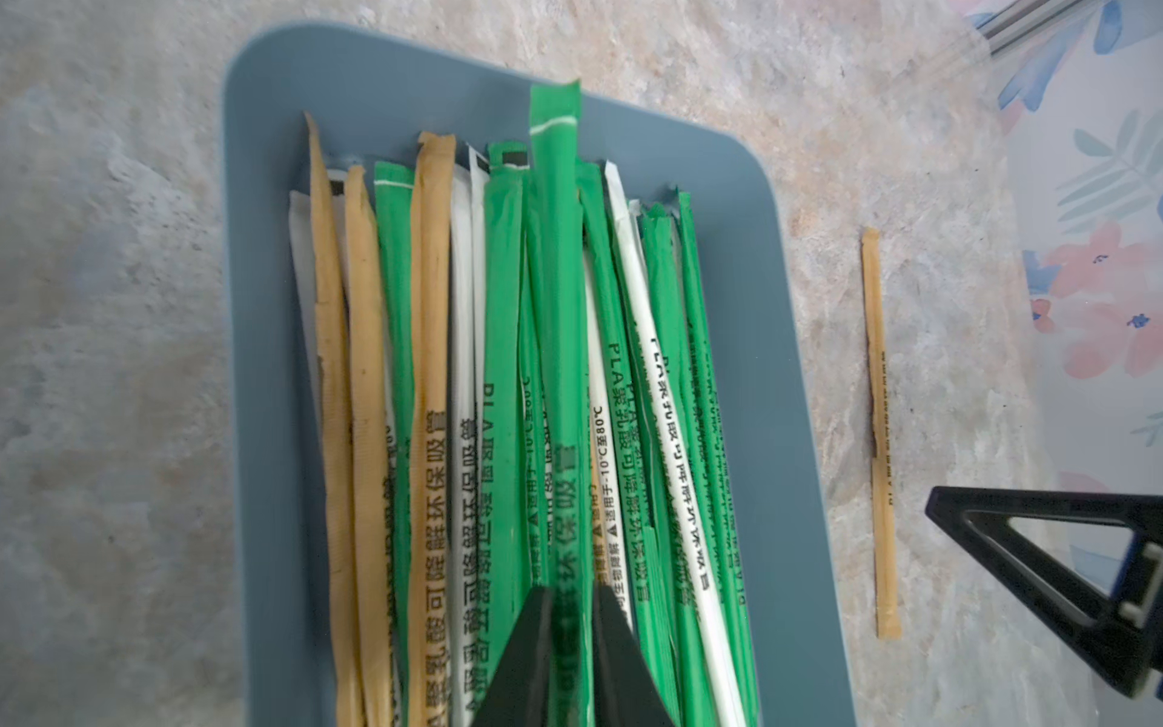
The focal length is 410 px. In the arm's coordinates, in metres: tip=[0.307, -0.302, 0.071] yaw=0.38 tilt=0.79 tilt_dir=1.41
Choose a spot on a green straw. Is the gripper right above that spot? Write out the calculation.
Green straw: at (728, 571)
Where the gripper would land: (524, 564)
Offset right in the image ≈ 0.090 m
Offset up in the image ≈ -0.014 m
Image right, in the arm's axes = (cos(yaw), sin(yaw)) = (cos(0.38), sin(0.38)) = (0.929, 0.371)
Image up, in the arm's axes = (-sin(yaw), cos(yaw)) = (-0.371, 0.929)
Move = offset right × image right + offset up × image up = 0.090 × (0.929, 0.371) + (-0.014) × (-0.371, 0.929) = (0.089, 0.020) m
New position = tip + move = (0.307, -0.302) + (0.089, 0.020) = (0.396, -0.282) m
Length of the move = √(0.089² + 0.020²) = 0.091 m
Lined up (within 0.02 m)? 0.091 ≥ 0.02, so no
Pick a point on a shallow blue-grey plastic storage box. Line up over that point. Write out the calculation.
Shallow blue-grey plastic storage box: at (381, 89)
Where the gripper would land: (524, 564)
Offset right in the image ≈ -0.049 m
Offset up in the image ≈ 0.127 m
Image right, in the arm's axes = (cos(yaw), sin(yaw)) = (cos(0.38), sin(0.38)) = (0.929, 0.371)
Image up, in the arm's axes = (-sin(yaw), cos(yaw)) = (-0.371, 0.929)
Move = offset right × image right + offset up × image up = -0.049 × (0.929, 0.371) + 0.127 × (-0.371, 0.929) = (-0.093, 0.100) m
New position = tip + move = (0.307, -0.302) + (-0.093, 0.100) = (0.214, -0.202) m
Length of the move = √((-0.093)² + 0.100²) = 0.137 m
Lined up to begin with (within 0.02 m)? 0.137 ≥ 0.02, so no
